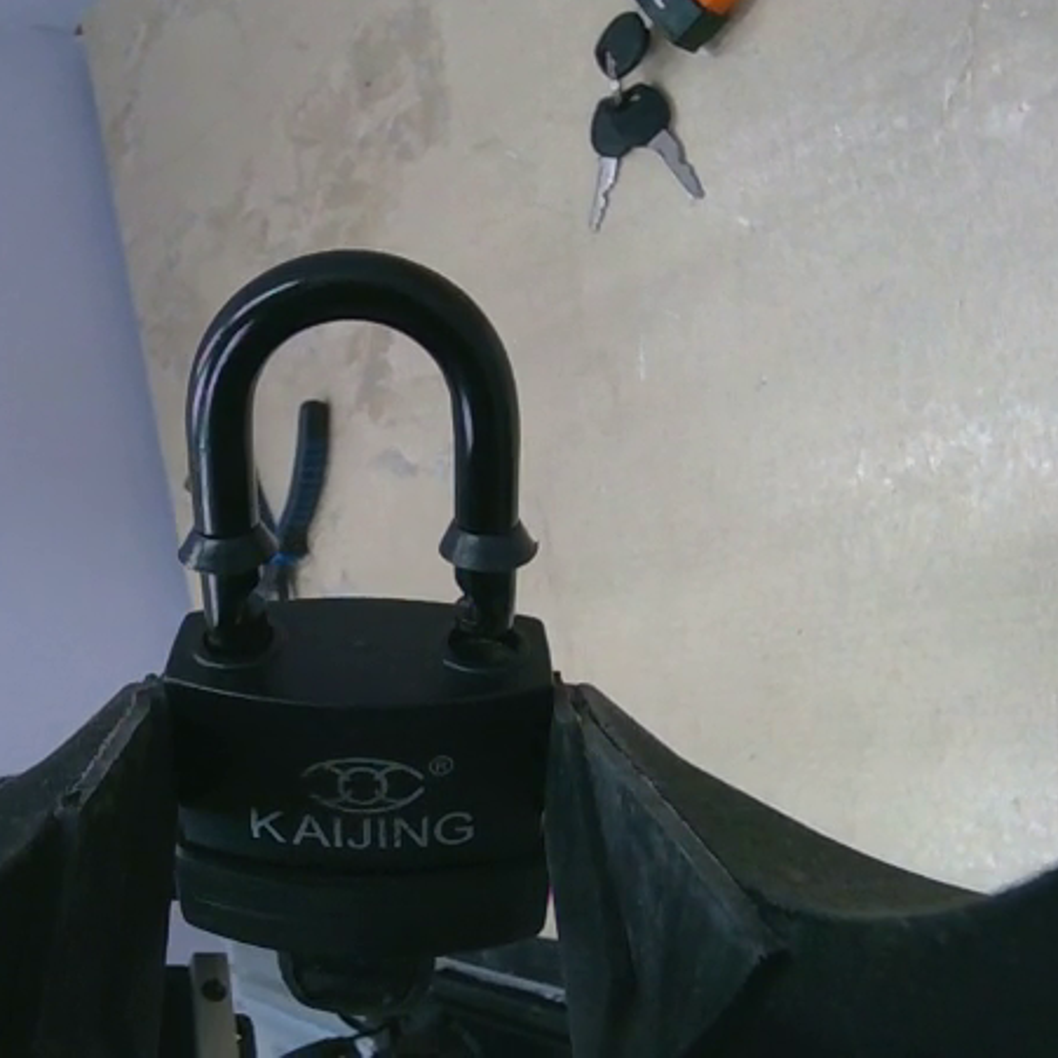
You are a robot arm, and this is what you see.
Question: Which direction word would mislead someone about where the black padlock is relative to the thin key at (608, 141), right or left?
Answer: right

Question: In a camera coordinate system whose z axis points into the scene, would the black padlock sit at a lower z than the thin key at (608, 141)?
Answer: yes

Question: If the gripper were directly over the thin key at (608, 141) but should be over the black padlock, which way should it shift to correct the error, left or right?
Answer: left

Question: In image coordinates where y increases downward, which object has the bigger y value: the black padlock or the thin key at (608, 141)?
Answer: the black padlock

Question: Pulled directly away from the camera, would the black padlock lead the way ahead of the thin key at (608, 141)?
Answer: no

